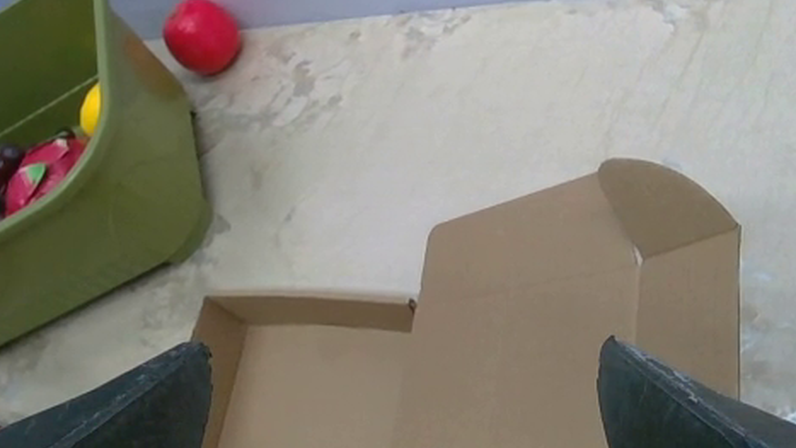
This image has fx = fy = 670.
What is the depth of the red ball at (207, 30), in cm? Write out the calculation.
Actual size ≈ 7.4 cm
Edges: (177, 61), (226, 11)
Size in pixels = √((226 - 177)² + (61 - 11)²) = 70 px
Depth = focal length · actual size / size in pixels = 670 · 7.4 / 70 = 70.8 cm
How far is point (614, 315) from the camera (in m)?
0.337
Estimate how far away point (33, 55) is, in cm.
69.1
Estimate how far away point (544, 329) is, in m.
0.369
